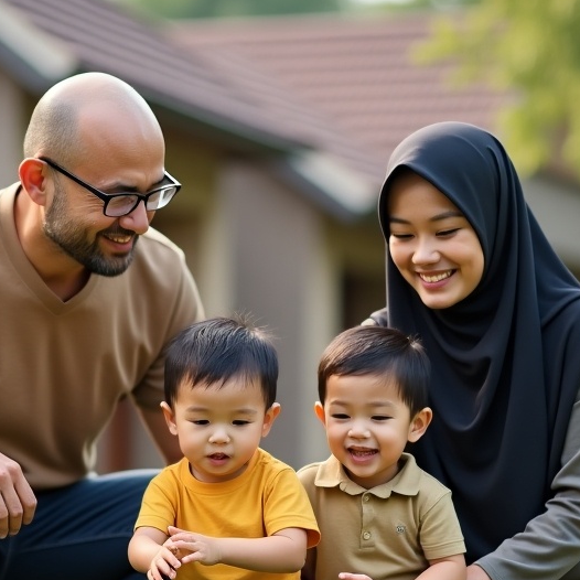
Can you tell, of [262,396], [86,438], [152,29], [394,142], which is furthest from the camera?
[394,142]

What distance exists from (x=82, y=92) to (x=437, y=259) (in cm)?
107

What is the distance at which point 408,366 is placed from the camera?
4.27 meters

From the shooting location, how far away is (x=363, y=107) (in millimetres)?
19590

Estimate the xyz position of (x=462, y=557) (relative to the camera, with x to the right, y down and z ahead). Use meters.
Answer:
(0.44, 0.69, 4.22)

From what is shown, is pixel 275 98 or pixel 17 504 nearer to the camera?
pixel 17 504

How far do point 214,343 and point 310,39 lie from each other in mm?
18019

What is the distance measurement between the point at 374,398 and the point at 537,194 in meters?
17.8

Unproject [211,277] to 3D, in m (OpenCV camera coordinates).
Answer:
(-0.68, -0.11, 14.19)

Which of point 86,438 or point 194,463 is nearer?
point 194,463

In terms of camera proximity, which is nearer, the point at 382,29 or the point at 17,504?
the point at 17,504

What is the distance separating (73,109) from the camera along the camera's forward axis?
4.48 m

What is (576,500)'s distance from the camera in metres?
4.31

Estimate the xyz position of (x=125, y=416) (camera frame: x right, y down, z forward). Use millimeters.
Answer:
(-1498, 1147, 14890)

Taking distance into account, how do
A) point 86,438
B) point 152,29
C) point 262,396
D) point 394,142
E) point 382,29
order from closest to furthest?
point 262,396
point 86,438
point 152,29
point 394,142
point 382,29

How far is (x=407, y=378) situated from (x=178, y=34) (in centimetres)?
1967

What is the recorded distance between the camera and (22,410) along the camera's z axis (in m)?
4.66

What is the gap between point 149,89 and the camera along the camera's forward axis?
11833mm

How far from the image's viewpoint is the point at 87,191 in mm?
4429

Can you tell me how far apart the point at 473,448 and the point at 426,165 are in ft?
2.57

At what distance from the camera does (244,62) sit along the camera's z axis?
2093 centimetres

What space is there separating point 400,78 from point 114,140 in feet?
53.8

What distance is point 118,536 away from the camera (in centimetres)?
476
